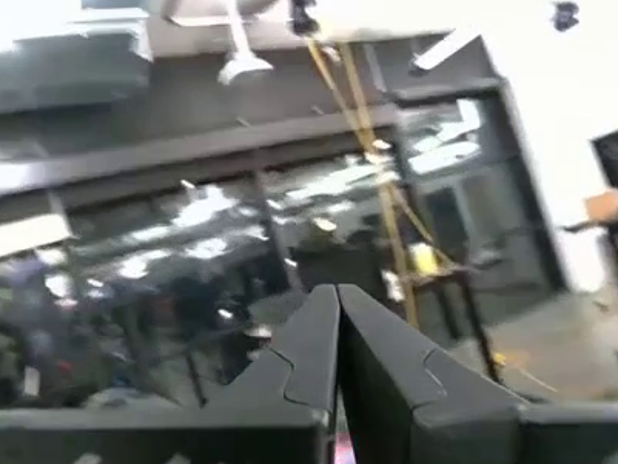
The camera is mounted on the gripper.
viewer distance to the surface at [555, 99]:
533.0 centimeters
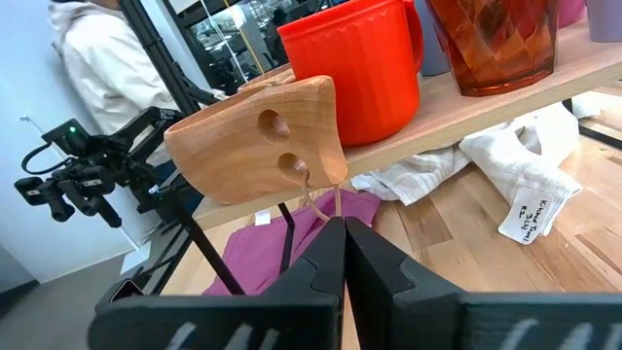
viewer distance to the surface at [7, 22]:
263.2 centimeters
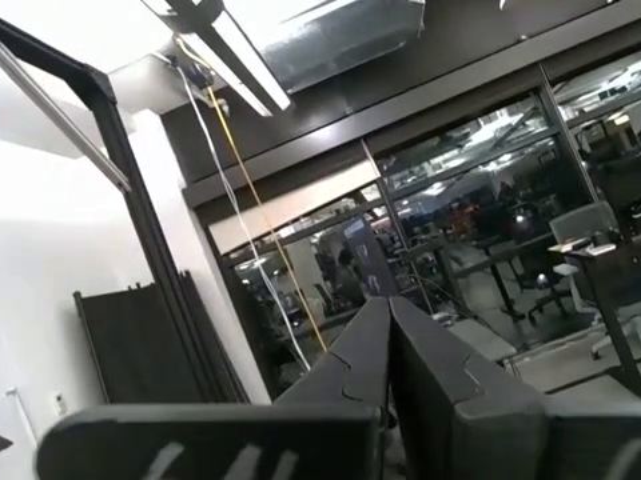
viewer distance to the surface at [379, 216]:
429.0 centimeters
